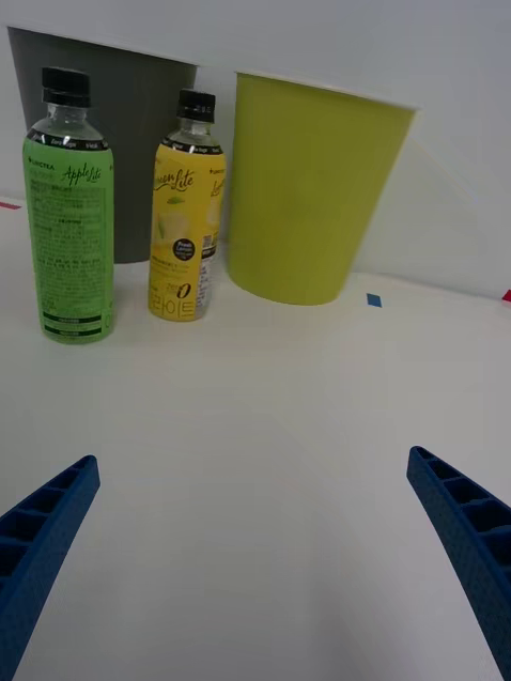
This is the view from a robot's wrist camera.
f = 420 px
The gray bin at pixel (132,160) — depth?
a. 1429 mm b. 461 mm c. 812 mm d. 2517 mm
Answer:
b.
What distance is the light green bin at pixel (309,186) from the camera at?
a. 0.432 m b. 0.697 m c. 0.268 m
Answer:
a.
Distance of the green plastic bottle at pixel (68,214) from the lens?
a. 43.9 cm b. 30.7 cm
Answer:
b.
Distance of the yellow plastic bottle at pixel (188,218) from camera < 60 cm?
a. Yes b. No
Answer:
a.
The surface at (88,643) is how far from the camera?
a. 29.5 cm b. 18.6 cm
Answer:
b.
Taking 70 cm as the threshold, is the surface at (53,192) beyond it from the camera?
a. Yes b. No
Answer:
b.
